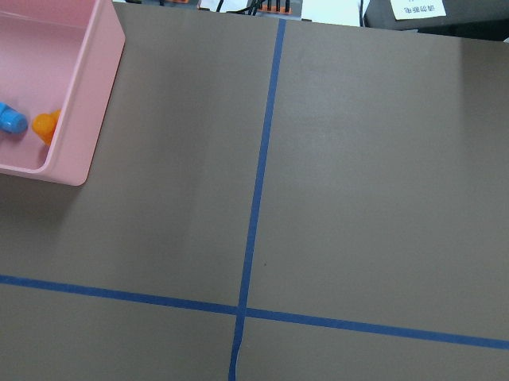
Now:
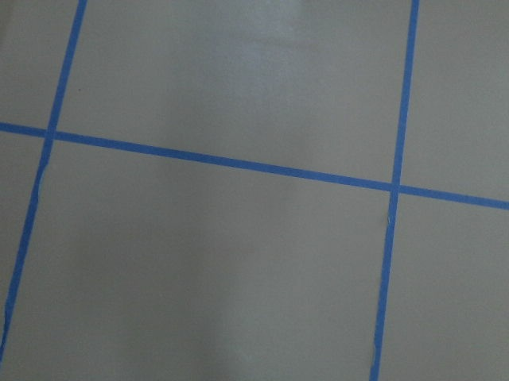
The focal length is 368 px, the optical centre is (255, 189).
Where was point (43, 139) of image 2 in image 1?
[235, 316]
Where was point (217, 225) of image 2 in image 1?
out of view
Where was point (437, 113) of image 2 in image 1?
out of view
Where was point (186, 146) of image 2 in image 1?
[372, 317]
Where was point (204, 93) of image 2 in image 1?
[383, 261]
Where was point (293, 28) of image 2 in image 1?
[459, 190]
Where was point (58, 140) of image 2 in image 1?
[249, 317]
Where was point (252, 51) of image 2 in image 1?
[423, 216]
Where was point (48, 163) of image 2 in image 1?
[241, 341]
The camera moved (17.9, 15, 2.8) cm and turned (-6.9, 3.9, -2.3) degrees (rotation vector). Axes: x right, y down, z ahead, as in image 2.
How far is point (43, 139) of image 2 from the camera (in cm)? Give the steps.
Match in image 1: (235, 316)
Lens distortion: small
With the camera's turn undone = (235, 316) rotated by (6.9, -3.9, 2.3) degrees = (207, 267)
Shift in x = 207 − 43 = 164 px
Pixels from centre = 207 − 255 = -48 px
Depth = (focal length × move right − pixels from centre × move ahead) ÷ shift = (368 × 17.9 − (-48) × 2.8) ÷ 164 = (6587.2 − (-134.4)) ÷ 164 = 6721.6 ÷ 164 = 41.0 cm
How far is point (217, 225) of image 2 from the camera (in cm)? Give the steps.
Match in image 1: out of view, so can't triangulate
Depth by eye ≈ 41.4 cm
